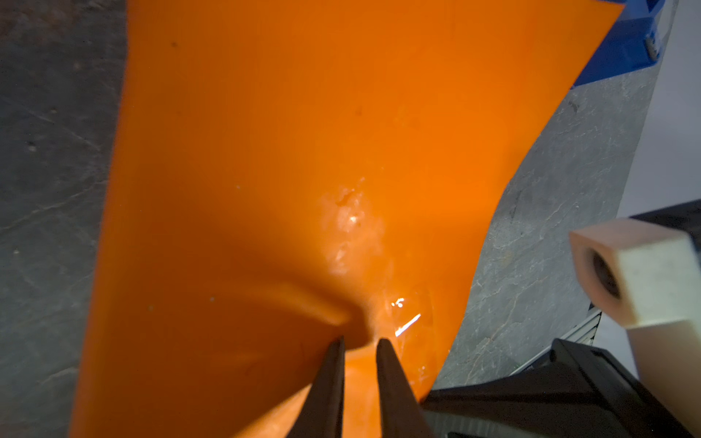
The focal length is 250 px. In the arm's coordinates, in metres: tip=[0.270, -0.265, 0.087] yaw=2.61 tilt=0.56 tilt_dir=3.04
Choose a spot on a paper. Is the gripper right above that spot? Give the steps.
Paper: pixel (303, 152)
Spot straight below the gripper: (349, 353)
Error right in the picture ~ -0.017 m
Error up in the picture ~ 0.071 m
Picture right, in the arm's axes = (cos(yaw), sin(yaw)) = (cos(2.61), sin(2.61)) = (-0.862, 0.507)
Picture up, in the arm's axes = (-sin(yaw), cos(yaw)) = (-0.507, -0.862)
Move = error right * picture right + error up * picture up = -0.017 * (-0.862, 0.507) + 0.071 * (-0.507, -0.862) = (-0.021, -0.070) m
Target = tip + move = (0.270, -0.265) + (-0.021, -0.070) = (0.249, -0.335) m
Length of the move = sqrt((-0.021)**2 + (-0.070)**2) = 0.073 m
Lined up (within 0.02 m)? 0.073 >= 0.02, so no
